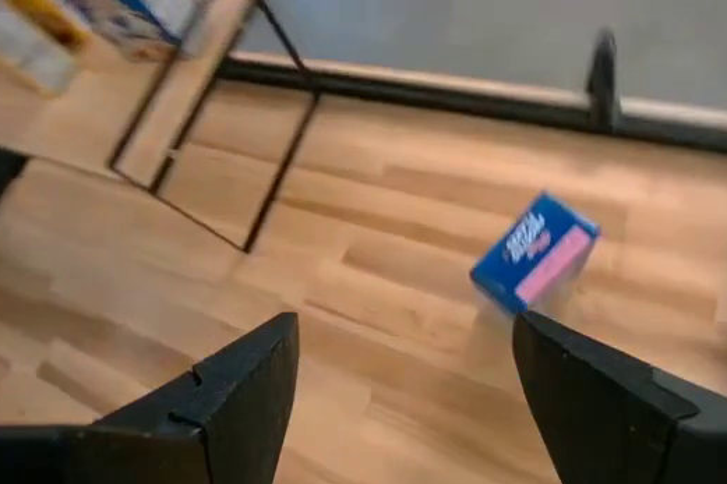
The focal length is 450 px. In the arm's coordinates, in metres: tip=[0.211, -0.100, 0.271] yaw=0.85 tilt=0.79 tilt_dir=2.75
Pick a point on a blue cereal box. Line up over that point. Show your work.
Blue cereal box: at (535, 260)
Going straight down, the gripper lands at: (494, 400)
Gap right in the image ≈ 0.039 m
Gap up in the image ≈ 0.071 m
Image right, in the arm's axes = (cos(yaw), sin(yaw)) = (cos(0.85), sin(0.85)) = (0.660, 0.751)
Image up, in the arm's axes = (-sin(yaw), cos(yaw)) = (-0.751, 0.660)
Move = gap right × image right + gap up × image up = 0.039 × (0.660, 0.751) + 0.071 × (-0.751, 0.660) = (-0.028, 0.076) m
Target = tip + move = (0.211, -0.100) + (-0.028, 0.076) = (0.183, -0.024) m
Length of the move = √((-0.028)² + 0.076²) = 0.081 m
Lined up before the move (within 0.02 m)? 0.081 ≥ 0.02, so no
